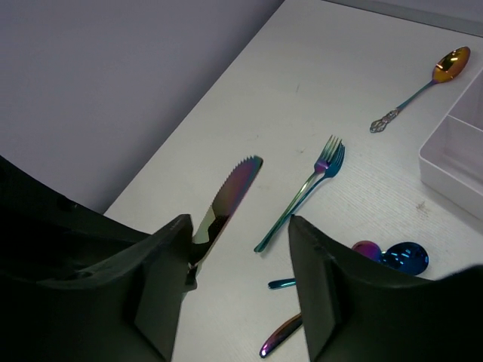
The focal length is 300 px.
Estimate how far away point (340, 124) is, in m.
0.48
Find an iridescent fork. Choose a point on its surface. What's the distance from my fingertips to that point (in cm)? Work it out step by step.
Where the fingertips would meet: pixel (238, 221), depth ~ 14.9 cm
Iridescent fork: pixel (321, 165), depth ~ 45.9 cm
Ahead = object depth - fingertip depth = 45.9 - 14.9 = 31.0 cm
Right of the fingertips ~ 12.7 cm
Down from the fingertips ~ -4.3 cm
Total distance = sqrt(ahead**2 + right**2 + down**2) = sqrt(31.0**2 + 12.7**2 + (-4.3)**2) = 33.8 cm
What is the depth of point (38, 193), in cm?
13.9
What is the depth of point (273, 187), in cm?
49.2
